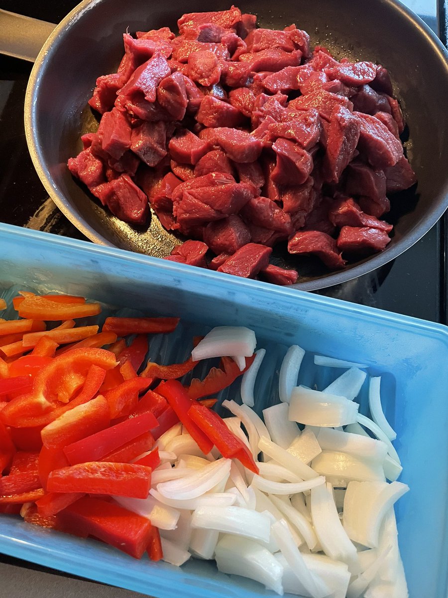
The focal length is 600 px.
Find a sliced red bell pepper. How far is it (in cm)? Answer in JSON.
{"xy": [102, 479], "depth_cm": 31.1}
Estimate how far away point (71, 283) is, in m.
0.39
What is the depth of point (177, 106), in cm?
41.9
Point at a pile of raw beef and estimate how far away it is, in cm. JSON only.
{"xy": [247, 145], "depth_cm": 40.4}
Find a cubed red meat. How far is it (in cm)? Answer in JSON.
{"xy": [340, 143], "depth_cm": 39.9}
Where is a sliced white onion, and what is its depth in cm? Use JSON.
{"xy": [331, 528], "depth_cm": 33.3}
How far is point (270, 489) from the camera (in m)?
0.34
